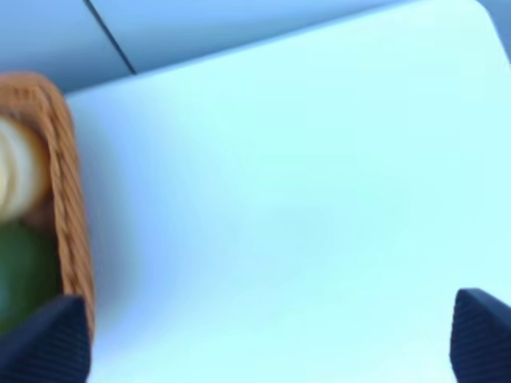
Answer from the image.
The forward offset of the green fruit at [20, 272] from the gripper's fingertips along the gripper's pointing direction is 14.3 centimeters.
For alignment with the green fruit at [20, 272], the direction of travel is left.
